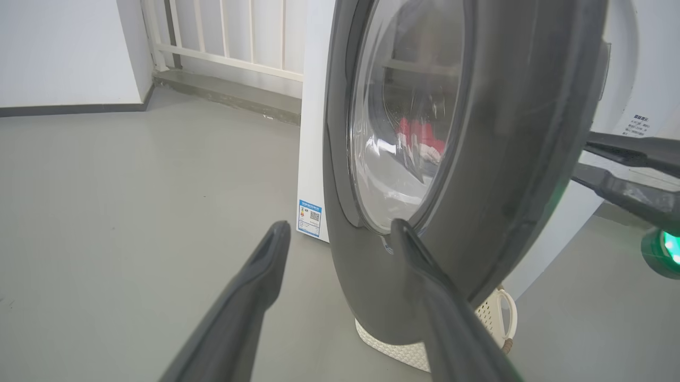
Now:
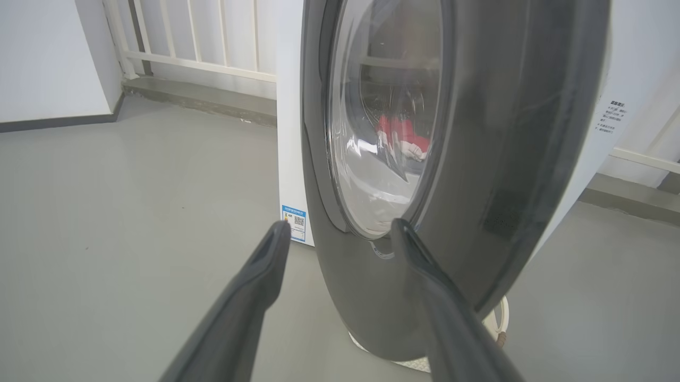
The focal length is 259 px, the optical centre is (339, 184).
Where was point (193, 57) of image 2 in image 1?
[222, 53]
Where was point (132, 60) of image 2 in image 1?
[163, 53]
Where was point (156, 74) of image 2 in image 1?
[186, 68]
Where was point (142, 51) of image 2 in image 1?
[173, 44]
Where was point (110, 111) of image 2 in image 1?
[141, 101]
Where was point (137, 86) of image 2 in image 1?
[167, 78]
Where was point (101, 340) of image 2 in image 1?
[123, 315]
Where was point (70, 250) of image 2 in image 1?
[98, 228]
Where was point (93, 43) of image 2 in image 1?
[129, 35]
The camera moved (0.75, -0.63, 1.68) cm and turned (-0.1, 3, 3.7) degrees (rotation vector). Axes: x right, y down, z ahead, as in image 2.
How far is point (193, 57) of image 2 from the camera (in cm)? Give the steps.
In image 1: (222, 53)
Lens distortion: small
Corrected for the turn = (222, 53) rotated by (0.1, -3, -3.7) degrees = (197, 57)
Disparity in x = 197 - 193 = 4 px, too small to triangulate
Estimated depth ≈ 116.7 cm
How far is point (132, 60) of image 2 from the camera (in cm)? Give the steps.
In image 1: (163, 53)
Lens distortion: too large to triangulate
Estimated depth ≈ 122.9 cm
